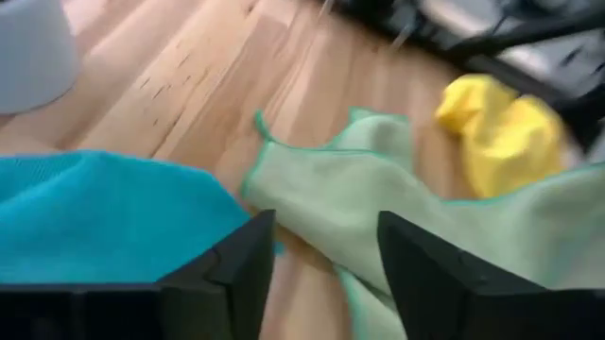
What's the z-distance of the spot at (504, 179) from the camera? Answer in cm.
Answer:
33.7cm from the camera.
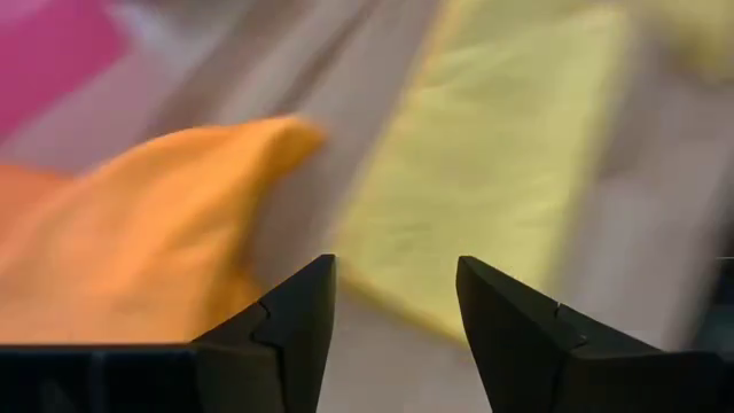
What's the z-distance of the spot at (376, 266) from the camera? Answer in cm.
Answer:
26.9cm from the camera.
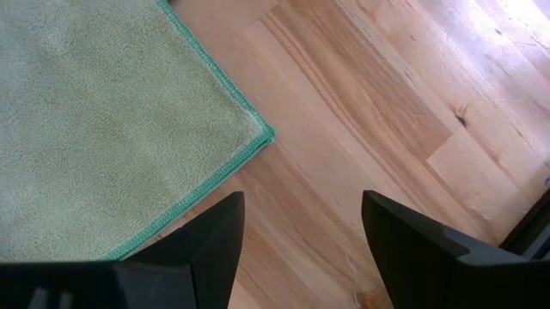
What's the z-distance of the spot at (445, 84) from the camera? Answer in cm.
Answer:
22.9cm from the camera.
